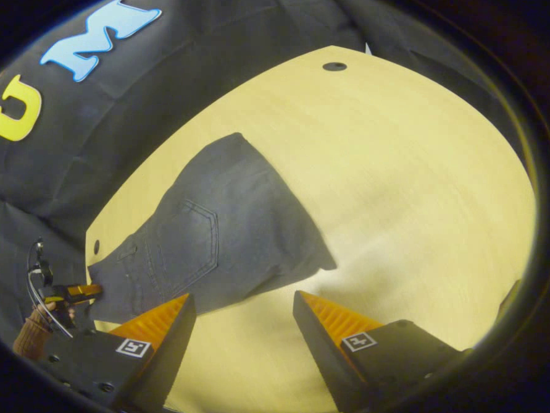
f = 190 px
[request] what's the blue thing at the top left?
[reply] a blue letter M
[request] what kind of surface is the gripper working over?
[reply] It's over a pale wooden tabletop.
[request] Depth to the surface at column 321, row 242, please. No need to be exact. Tell me briefly.
[reply] Around 20 cm.
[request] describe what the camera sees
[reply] A folded pair of dark jeans or shorts lies on a pale wooden table in front of a gripper with two orange and black fingers, with colourful letters on a black backdrop behind.
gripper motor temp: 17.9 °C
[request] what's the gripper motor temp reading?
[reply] The gripper motor temp reads 17.9 °C.
